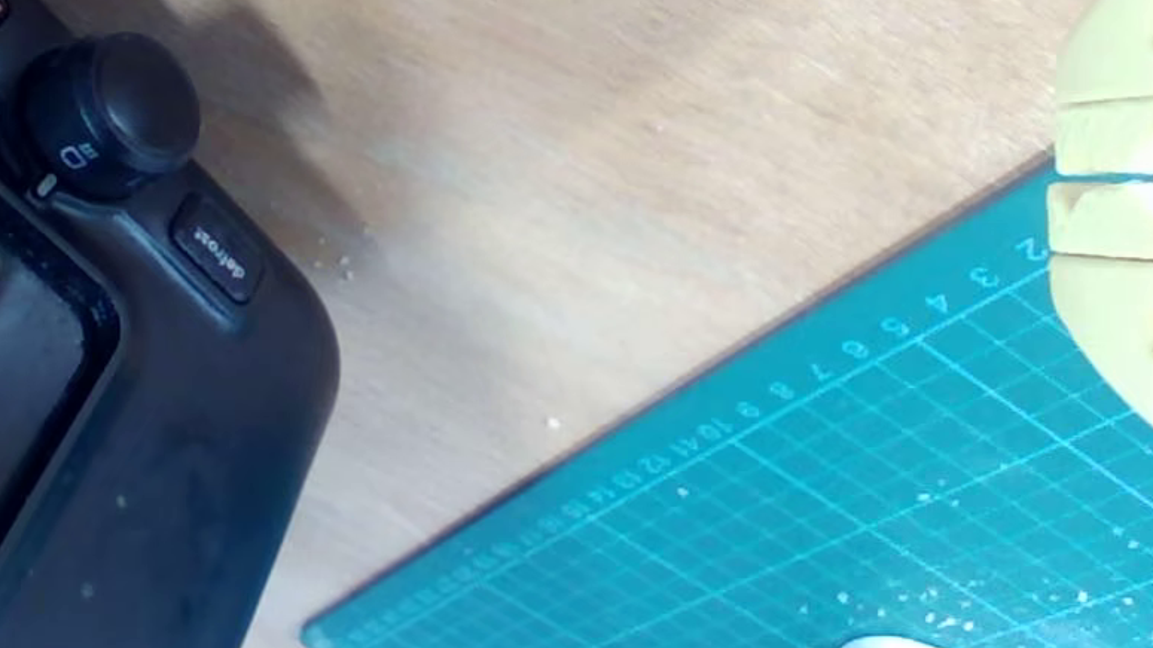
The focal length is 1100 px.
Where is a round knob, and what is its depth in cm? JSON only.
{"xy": [112, 112], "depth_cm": 25.6}
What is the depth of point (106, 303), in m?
0.259
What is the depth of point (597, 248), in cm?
33.8
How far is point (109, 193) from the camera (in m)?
0.266
